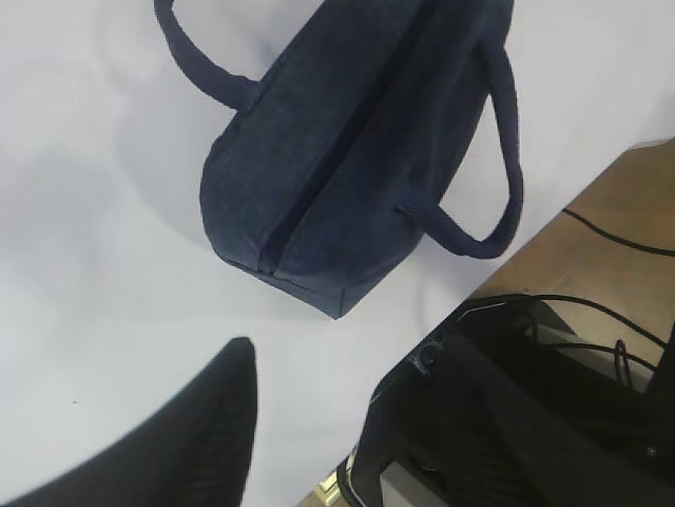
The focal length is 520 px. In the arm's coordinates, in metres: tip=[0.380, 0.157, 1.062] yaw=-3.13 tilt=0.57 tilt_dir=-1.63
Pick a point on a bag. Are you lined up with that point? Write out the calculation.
Bag: pixel (348, 148)
Going straight down, the gripper lands at: (325, 355)
Gap right in the picture ≈ 0.008 m
Gap up in the picture ≈ 0.115 m
Picture right, in the arm's axes = (cos(yaw), sin(yaw)) = (cos(-3.13), sin(-3.13)) = (-1.000, -0.012)
Picture up, in the arm's axes = (-sin(yaw), cos(yaw)) = (0.012, -1.000)
Move = gap right × picture right + gap up × picture up = 0.008 × (-1.000, -0.012) + 0.115 × (0.012, -1.000) = (-0.007, -0.115) m
New position = tip + move = (0.380, 0.157) + (-0.007, -0.115) = (0.373, 0.042) m
Distance to move = √((-0.007)² + (-0.115)²) = 0.115 m
Lined up (within 0.02 m)? 0.115 ≥ 0.02, so no
